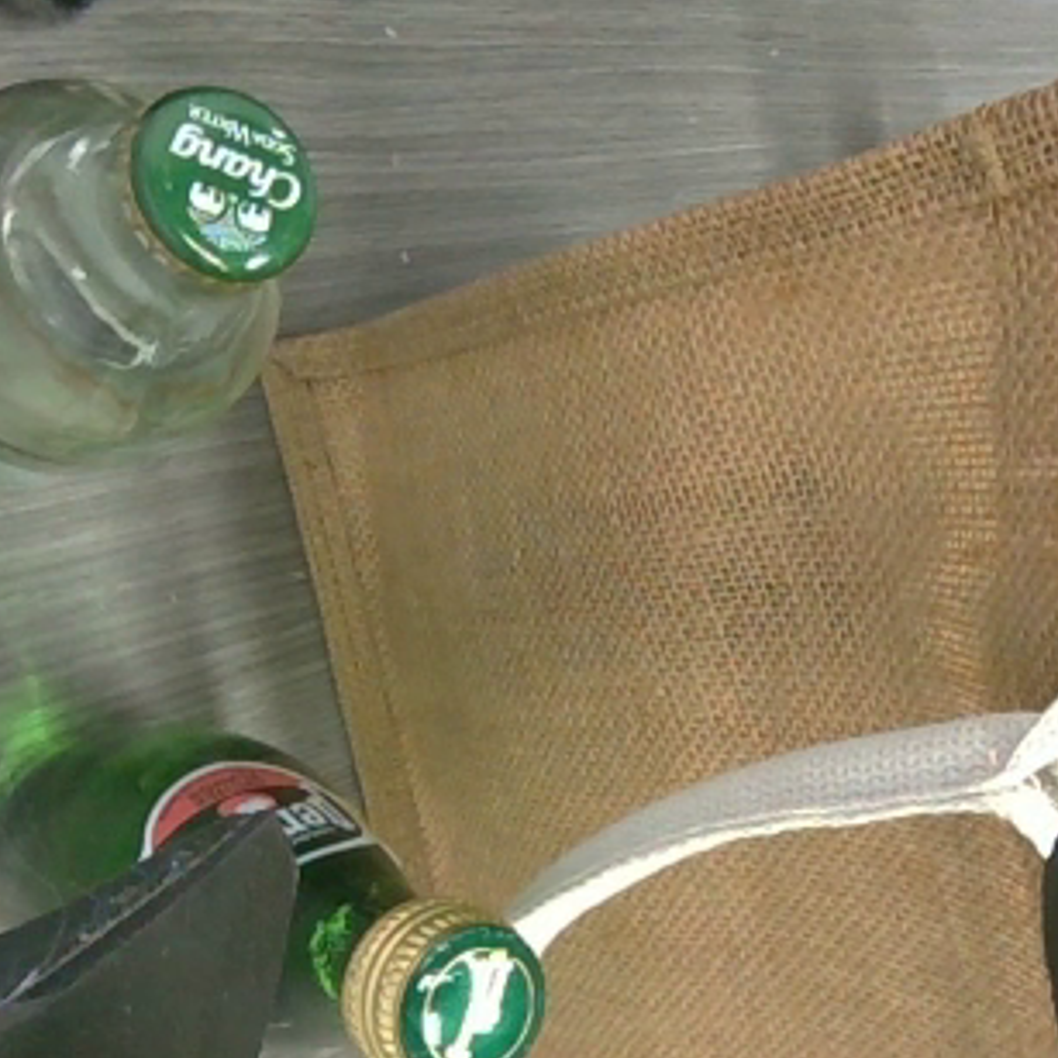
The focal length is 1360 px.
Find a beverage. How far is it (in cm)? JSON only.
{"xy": [49, 298], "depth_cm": 20.3}
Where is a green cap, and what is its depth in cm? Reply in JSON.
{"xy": [218, 167], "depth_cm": 18.5}
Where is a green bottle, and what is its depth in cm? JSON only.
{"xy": [432, 980], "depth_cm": 19.3}
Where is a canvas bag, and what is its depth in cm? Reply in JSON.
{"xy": [732, 487], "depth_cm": 25.7}
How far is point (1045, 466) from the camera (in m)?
0.193
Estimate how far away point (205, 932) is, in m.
0.124
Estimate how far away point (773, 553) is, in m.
0.255
